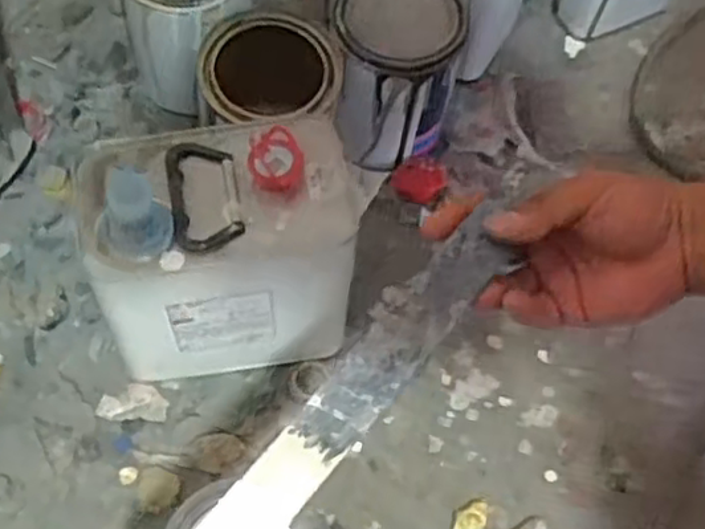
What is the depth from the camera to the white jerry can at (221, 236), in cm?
59.8
